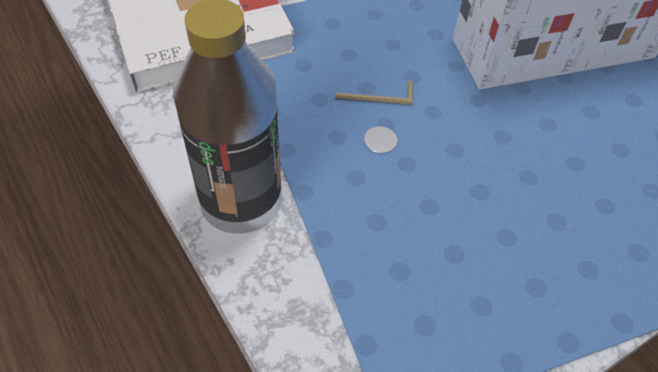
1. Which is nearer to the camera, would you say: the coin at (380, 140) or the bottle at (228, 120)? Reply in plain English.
The bottle is closest.
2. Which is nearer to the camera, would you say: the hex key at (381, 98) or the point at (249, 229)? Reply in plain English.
The point at (249, 229) is closest.
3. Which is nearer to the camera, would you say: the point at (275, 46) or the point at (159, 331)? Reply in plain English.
The point at (275, 46) is closest.
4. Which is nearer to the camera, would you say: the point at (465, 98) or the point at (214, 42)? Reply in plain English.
The point at (214, 42) is closest.
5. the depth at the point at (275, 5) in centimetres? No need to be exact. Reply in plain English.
Somewhere near 55 cm.
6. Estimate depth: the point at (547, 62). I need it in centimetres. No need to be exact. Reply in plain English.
It's roughly 52 cm from the lens.
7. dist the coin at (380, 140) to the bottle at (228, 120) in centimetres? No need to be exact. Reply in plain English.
I'd say 17 cm.
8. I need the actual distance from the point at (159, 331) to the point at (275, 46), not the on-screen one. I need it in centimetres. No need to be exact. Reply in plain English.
roughly 66 cm
